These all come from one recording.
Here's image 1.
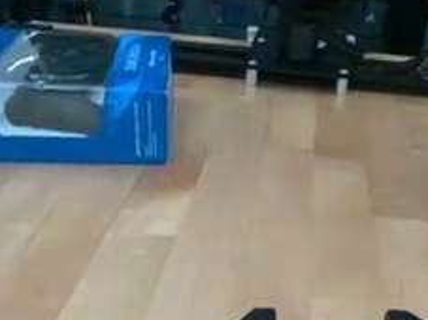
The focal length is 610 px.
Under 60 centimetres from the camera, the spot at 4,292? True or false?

True.

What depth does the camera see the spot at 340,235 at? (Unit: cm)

43.6

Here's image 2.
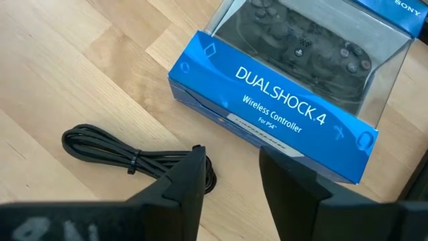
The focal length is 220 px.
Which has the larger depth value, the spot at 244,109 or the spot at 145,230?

spot at 244,109

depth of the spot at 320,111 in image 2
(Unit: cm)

17.2

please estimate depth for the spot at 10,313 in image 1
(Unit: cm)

35.1

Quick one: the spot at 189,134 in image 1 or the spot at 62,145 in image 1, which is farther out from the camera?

spot at 189,134 in image 1

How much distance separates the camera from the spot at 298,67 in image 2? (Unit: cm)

19.5

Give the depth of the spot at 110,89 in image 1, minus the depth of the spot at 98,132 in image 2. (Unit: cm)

30.6

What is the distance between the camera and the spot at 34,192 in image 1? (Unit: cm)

48.3

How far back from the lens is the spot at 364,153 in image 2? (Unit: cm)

16.9

